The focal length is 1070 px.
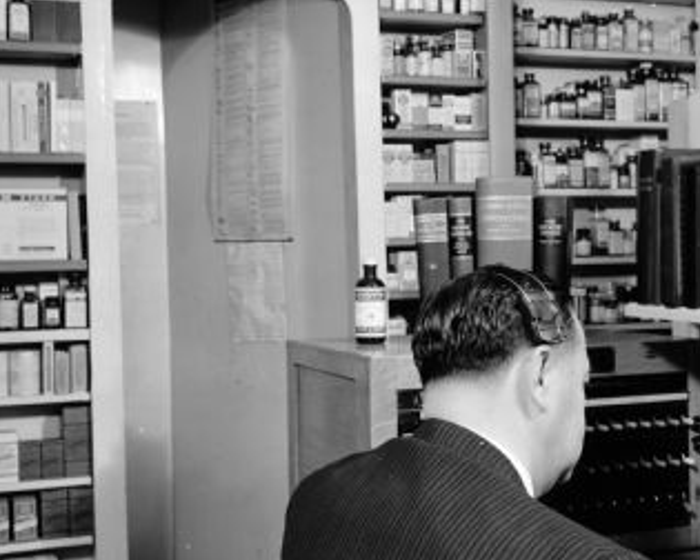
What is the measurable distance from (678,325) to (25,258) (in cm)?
230

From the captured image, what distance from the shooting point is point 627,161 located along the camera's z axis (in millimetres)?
5087

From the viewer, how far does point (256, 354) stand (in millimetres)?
4519

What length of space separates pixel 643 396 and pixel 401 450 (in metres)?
1.23

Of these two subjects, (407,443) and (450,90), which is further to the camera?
(450,90)

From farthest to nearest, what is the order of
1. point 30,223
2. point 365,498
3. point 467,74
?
1. point 467,74
2. point 30,223
3. point 365,498

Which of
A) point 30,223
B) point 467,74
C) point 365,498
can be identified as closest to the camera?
point 365,498

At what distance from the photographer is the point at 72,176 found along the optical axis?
13.3 feet

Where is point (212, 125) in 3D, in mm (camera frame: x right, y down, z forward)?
(-608, -679, 4729)

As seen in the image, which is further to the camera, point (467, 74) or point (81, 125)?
point (467, 74)

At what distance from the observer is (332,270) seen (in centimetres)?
432

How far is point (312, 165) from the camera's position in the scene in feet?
14.5

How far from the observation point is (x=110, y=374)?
3860 mm

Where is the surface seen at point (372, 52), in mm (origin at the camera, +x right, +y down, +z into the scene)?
(86, -896, 4266)

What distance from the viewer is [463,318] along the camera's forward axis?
1346mm

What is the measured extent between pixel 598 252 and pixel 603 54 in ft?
2.92

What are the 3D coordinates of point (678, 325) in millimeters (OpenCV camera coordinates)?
(763, 107, 2523)

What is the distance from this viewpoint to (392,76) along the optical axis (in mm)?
4380

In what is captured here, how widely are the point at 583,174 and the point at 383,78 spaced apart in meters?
1.13

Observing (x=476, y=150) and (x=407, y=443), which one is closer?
(x=407, y=443)

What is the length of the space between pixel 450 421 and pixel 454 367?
68 mm

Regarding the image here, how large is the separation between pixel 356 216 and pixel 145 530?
1.84 m

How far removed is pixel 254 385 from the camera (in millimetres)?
4522
